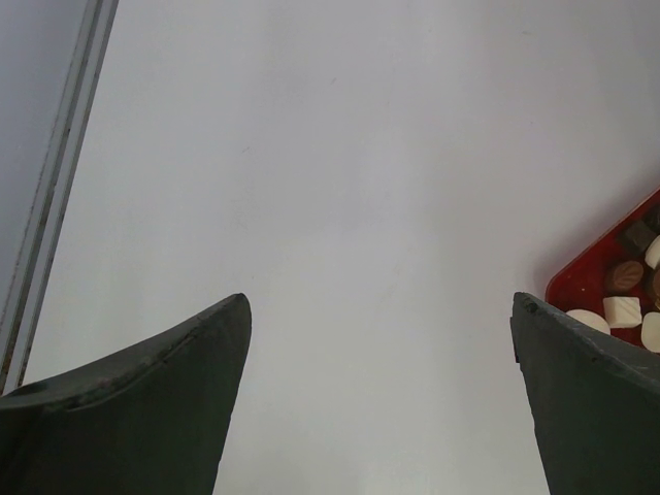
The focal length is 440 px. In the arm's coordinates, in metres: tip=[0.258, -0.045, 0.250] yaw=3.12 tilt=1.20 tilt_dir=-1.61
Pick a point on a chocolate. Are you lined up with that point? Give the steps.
Chocolate: at (624, 275)
Where the gripper would land if lowered vertically: (372, 358)
Gap right in the picture ≈ 0.225 m
Gap up in the picture ≈ 0.069 m
Picture right, in the arm's axes = (cos(yaw), sin(yaw)) = (cos(3.12), sin(3.12)) = (-1.000, 0.022)
Picture up, in the arm's axes = (-sin(yaw), cos(yaw)) = (-0.022, -1.000)
Move = gap right × picture right + gap up × picture up = 0.225 × (-1.000, 0.022) + 0.069 × (-0.022, -1.000) = (-0.227, -0.064) m
Goal = tip + move = (0.258, -0.045) + (-0.227, -0.064) = (0.031, -0.109) m
Distance to move = √((-0.227)² + (-0.064)²) = 0.236 m
Lined up (within 0.02 m)? 0.236 ≥ 0.02, so no
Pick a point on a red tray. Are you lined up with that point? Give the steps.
Red tray: at (574, 293)
Where the gripper would land if lowered vertically: (372, 358)
Gap right in the picture ≈ 0.183 m
Gap up in the picture ≈ 0.055 m
Picture right, in the arm's axes = (cos(yaw), sin(yaw)) = (cos(3.12), sin(3.12)) = (-1.000, 0.022)
Picture up, in the arm's axes = (-sin(yaw), cos(yaw)) = (-0.022, -1.000)
Move = gap right × picture right + gap up × picture up = 0.183 × (-1.000, 0.022) + 0.055 × (-0.022, -1.000) = (-0.184, -0.051) m
Goal = tip + move = (0.258, -0.045) + (-0.184, -0.051) = (0.074, -0.096) m
Distance to move = √((-0.184)² + (-0.051)²) = 0.191 m
Lined up (within 0.02 m)? 0.191 ≥ 0.02, so no
